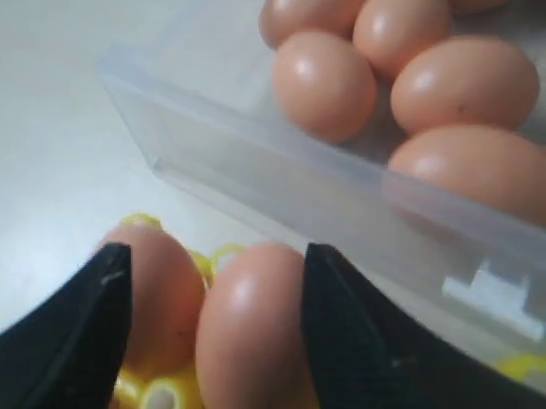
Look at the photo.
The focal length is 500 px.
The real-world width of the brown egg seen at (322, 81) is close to 52 mm.
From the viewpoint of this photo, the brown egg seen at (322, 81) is 212 mm away.
